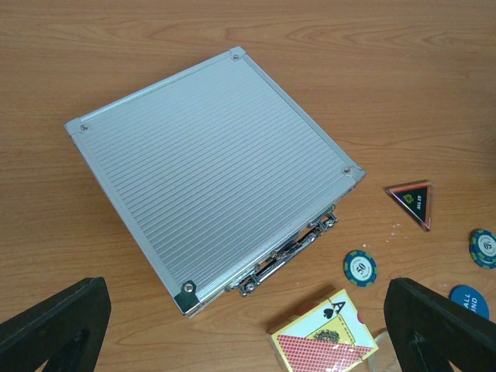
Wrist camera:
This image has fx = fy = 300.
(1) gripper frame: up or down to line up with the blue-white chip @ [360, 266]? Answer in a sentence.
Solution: Move down.
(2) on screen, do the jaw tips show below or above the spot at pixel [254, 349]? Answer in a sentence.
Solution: The jaw tips appear above the spot at pixel [254, 349] in the photo.
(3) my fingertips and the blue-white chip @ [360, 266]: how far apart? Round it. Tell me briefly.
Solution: My estimate: 28 cm.
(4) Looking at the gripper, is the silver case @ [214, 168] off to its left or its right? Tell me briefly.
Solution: Left, that's it.
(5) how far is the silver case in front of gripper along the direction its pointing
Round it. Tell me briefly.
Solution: 18 cm forward.
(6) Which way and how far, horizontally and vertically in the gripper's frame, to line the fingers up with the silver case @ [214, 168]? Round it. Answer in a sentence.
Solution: Shift 3 cm left and 3 cm down.
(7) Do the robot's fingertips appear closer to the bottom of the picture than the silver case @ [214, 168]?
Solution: Yes.
